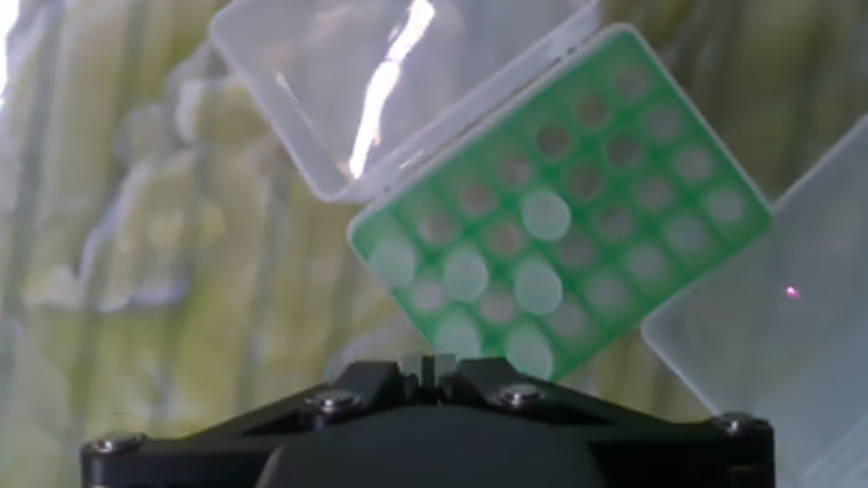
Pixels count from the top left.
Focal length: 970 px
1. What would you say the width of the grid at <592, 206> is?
Approx. 83 mm.
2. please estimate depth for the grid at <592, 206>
Approx. 331 mm.
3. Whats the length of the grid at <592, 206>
Approx. 118 mm.
